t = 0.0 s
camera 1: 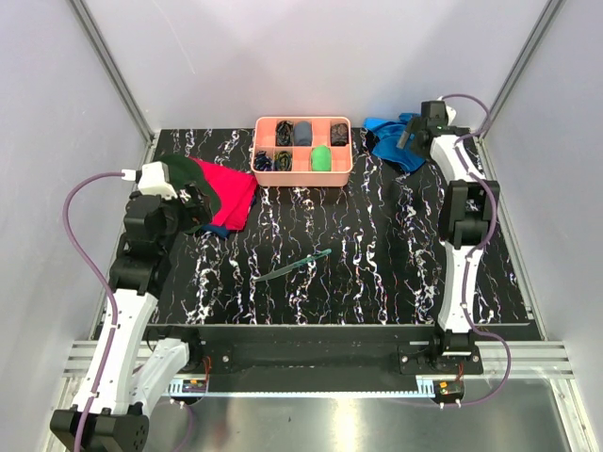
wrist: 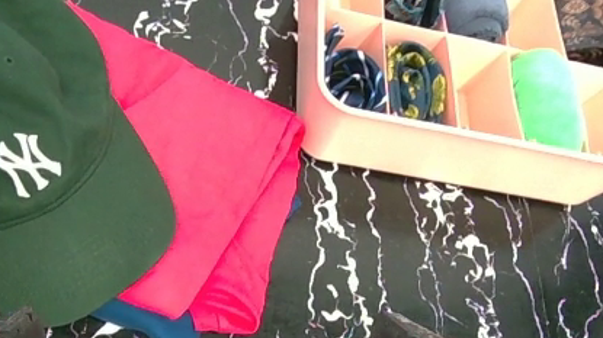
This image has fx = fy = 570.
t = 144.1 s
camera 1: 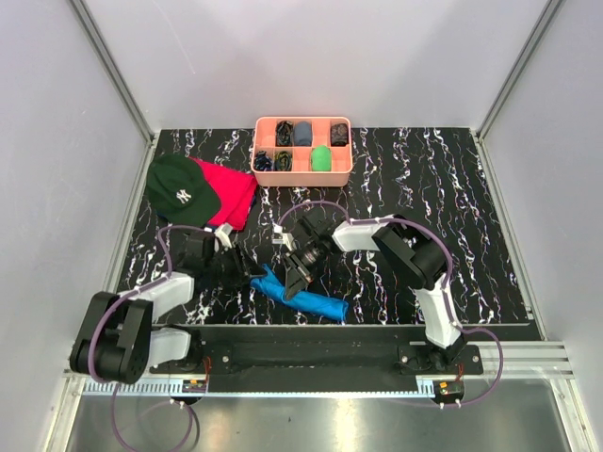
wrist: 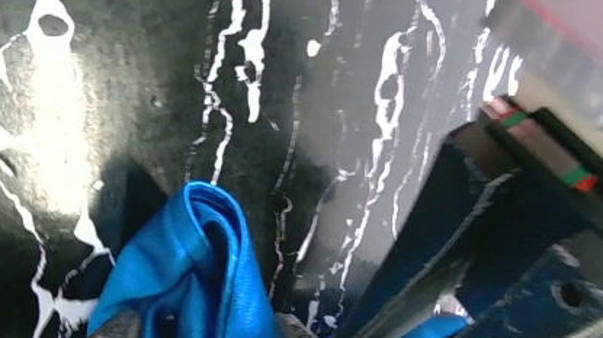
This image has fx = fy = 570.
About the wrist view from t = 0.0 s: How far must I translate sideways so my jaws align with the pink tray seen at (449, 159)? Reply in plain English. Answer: It comes to 0.191 m right.
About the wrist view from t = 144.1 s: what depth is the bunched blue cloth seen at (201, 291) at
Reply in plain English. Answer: Its depth is about 0.151 m.
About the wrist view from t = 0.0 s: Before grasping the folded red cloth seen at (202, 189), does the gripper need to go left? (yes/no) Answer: Yes
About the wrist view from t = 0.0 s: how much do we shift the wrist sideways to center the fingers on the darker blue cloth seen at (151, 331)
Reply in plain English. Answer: Looks like 0.044 m left.
